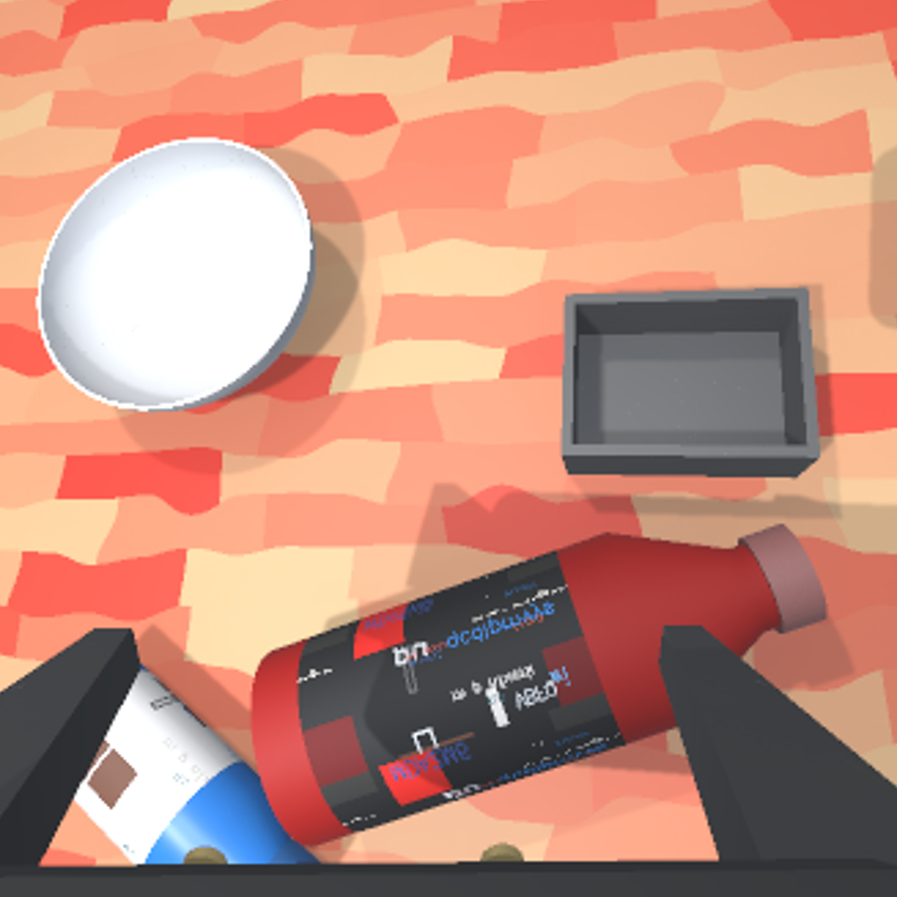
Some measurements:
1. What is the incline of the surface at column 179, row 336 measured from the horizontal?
1°
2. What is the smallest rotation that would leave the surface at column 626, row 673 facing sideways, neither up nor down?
70°
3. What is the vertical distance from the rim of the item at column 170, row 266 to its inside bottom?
1.4 inches
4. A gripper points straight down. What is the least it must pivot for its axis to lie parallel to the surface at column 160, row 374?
51°
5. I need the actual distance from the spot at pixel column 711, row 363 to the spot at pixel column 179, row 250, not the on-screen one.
9.1 inches
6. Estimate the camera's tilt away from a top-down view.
18°
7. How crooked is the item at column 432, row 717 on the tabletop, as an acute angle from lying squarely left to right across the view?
18°
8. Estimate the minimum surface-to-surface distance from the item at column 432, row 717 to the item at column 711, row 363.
0.8 inches
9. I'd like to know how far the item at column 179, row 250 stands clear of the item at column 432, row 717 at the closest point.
3.6 inches
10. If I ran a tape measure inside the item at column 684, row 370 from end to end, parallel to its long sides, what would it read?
2.9 inches
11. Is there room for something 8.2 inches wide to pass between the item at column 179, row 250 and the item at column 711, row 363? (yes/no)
no
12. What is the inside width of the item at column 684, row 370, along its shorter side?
2.0 inches
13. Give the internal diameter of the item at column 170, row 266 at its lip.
4.4 inches
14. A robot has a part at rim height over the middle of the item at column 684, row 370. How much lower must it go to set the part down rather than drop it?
1.2 inches
